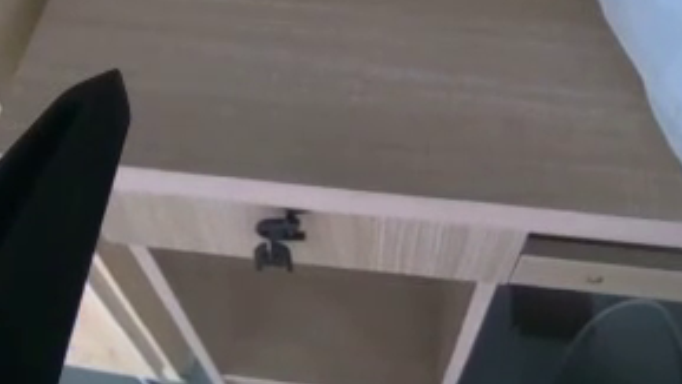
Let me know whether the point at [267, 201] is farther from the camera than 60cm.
no
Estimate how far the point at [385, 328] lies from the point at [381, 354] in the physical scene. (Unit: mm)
about 33mm
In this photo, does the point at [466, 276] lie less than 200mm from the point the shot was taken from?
no
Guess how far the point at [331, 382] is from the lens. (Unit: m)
about 0.978m
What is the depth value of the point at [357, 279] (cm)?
about 103.7cm
